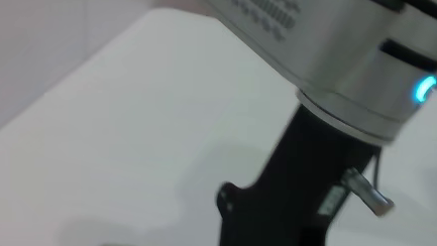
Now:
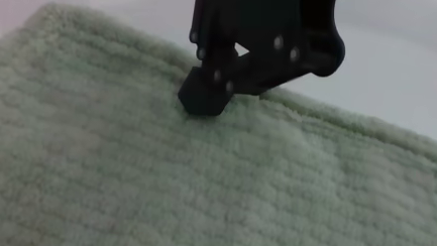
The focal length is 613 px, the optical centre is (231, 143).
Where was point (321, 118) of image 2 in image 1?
out of view
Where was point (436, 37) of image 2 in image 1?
[421, 238]
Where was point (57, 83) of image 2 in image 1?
out of view
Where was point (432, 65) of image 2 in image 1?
out of view
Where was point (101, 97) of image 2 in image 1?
out of view
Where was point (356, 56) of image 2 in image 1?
out of view
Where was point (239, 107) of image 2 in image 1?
out of view
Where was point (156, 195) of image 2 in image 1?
out of view
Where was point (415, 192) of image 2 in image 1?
out of view
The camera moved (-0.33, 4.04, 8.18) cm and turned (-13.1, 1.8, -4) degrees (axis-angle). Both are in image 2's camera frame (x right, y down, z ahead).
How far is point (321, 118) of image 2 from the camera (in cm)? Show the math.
In image 1: out of view, so can't triangulate
Depth ≈ 30.6 cm
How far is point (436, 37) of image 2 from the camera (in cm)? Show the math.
In image 1: (421, 238)
Lens distortion: small
With the camera's turn undone = (421, 238) rotated by (13.1, -1.8, 4) degrees = (396, 109)
Parallax in y = 109 - 37 = 72 px
Pixels from centre = 109 - 143 = -34 px
Depth = (focal length · move down - pixels from centre · move ahead) / parallax = (613 · 4.04 - (-34) · 8.18) / 72 = (2476.52 - (-278.12)) / 72 = 2754.64 / 72 = 38.3 cm
